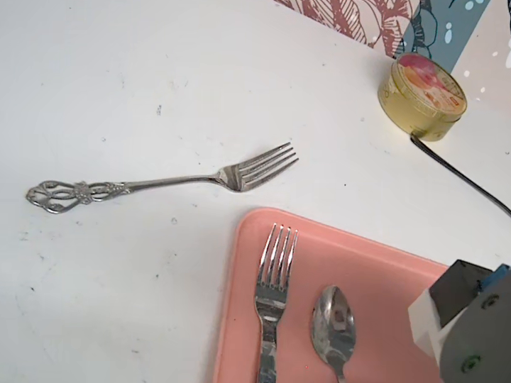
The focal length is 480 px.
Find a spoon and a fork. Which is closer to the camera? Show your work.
Spoon: pixel (331, 322), depth: about 34.3 cm
Fork: pixel (240, 177), depth: about 40.3 cm
Depths: 34.3 < 40.3
Closer to the camera: spoon
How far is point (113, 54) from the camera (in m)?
0.420
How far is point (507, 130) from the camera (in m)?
0.664
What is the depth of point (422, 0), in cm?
60.9
